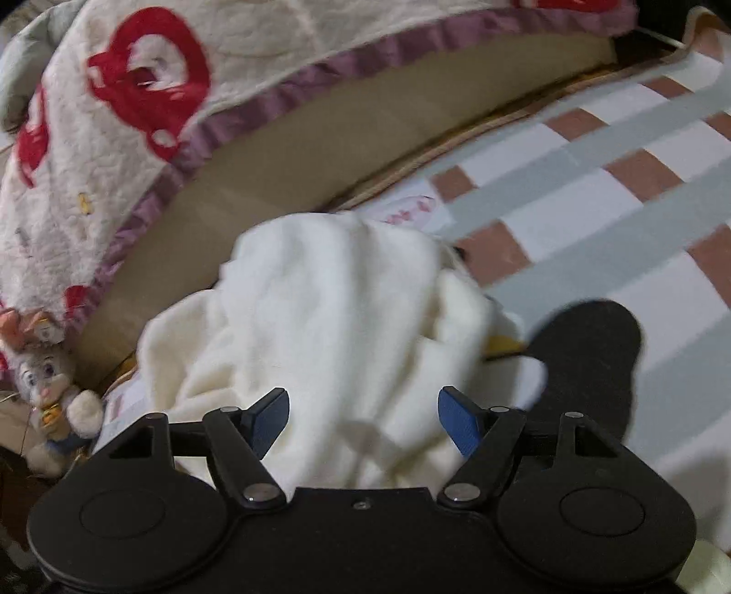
> Depth to the spot at (564, 155), please. Tell me briefly.
Around 10.9 in.
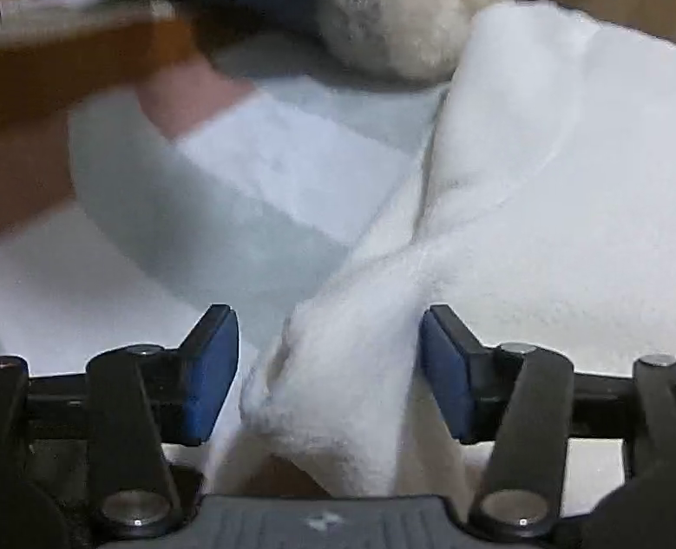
> Depth to the spot at (672, 455), please. Tell me briefly.
Around 2.8 in.
